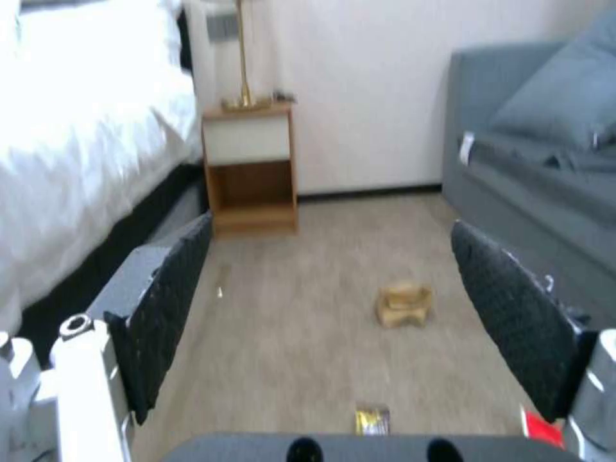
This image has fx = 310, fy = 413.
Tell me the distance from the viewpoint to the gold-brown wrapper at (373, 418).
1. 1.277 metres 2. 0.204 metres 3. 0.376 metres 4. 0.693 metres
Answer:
4
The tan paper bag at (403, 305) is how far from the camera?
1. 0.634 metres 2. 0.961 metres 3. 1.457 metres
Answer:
2
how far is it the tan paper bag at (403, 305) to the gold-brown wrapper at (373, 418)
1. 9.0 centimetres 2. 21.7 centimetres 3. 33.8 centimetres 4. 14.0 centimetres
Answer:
3
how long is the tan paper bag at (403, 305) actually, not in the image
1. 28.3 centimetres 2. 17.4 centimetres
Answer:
2
